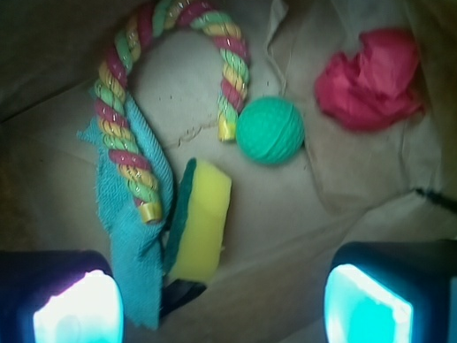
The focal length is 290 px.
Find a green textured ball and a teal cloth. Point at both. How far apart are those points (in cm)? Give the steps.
Green textured ball: pixel (270, 130), depth: about 15.5 cm
Teal cloth: pixel (134, 239), depth: about 16.1 cm
Difference in the image plane: about 9.5 cm
Depth difference = 16.1 - 15.5 = 0.6 cm
Distance = sqrt(difference in the image plane^2 + depth difference^2) = sqrt(9.5^2 + 0.6^2) = 9.5 cm
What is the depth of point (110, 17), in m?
0.168
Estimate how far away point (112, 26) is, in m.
0.174
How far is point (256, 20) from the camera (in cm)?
18.4
